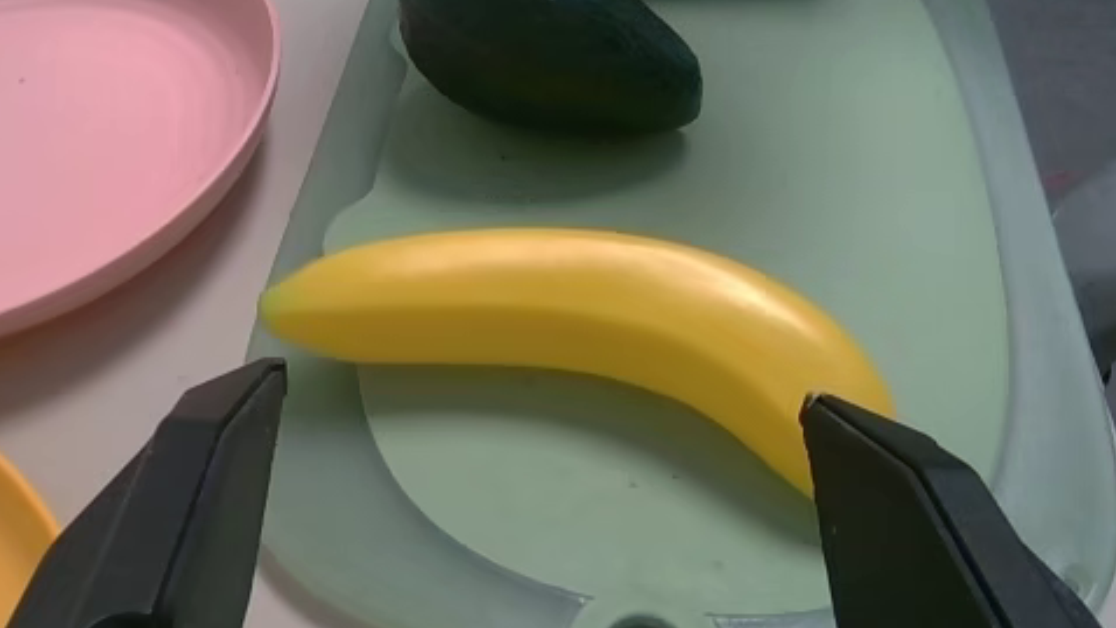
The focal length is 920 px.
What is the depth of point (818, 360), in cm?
19.0
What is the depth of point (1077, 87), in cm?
136.3
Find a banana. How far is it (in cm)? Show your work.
Position in the image: (596, 318)
Opposite edges: (339, 252), (892, 413)
Apparent size = sqrt((892 - 339)**2 + (413 - 252)**2) = 576 px
Real size ~ 12.4 cm
Depth = focal length * real size / apparent size = 920 * 12.4 / 576 = 19.8 cm
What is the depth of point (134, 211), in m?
0.27
